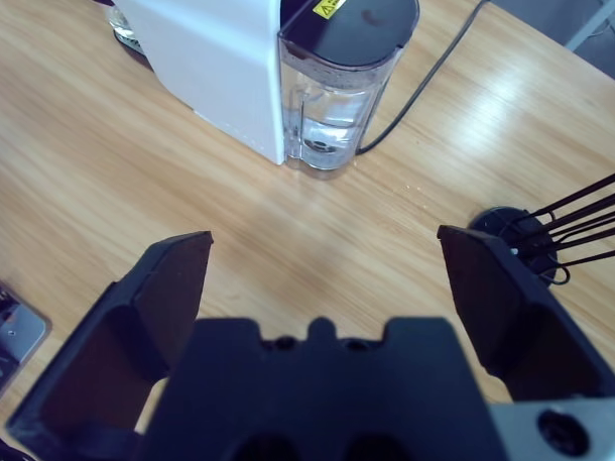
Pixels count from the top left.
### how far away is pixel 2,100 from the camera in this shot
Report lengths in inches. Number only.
14.5

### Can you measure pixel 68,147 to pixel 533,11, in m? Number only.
2.205

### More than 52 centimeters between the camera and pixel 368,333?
no

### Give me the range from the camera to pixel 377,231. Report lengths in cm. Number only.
34.3

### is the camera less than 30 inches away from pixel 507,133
yes

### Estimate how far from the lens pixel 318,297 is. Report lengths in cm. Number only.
31.7

